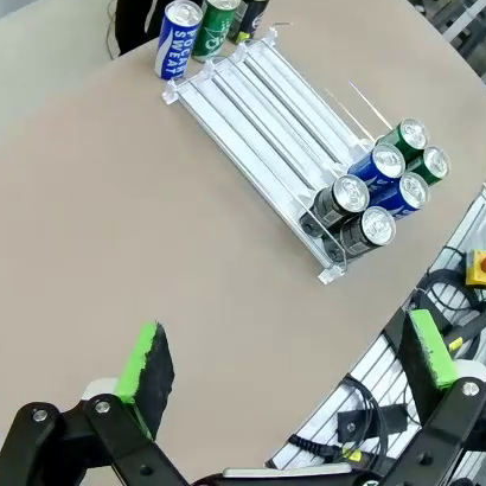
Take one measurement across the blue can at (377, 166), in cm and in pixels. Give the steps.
Real size: about 4.9 cm
Edge pixels: (368, 154), (391, 182)
Apparent size = sqrt((391 - 368)^2 + (182 - 154)^2) = 36 px
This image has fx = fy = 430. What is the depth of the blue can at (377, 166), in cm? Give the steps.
Depth = focal length * real size / apparent size = 430 * 4.9 / 36 = 58.5 cm
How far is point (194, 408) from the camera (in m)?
0.509
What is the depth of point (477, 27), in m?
2.019
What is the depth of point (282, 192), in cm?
64.1
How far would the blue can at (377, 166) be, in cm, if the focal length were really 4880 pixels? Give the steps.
Depth = focal length * real size / apparent size = 4880 * 4.9 / 36 = 664.2 cm
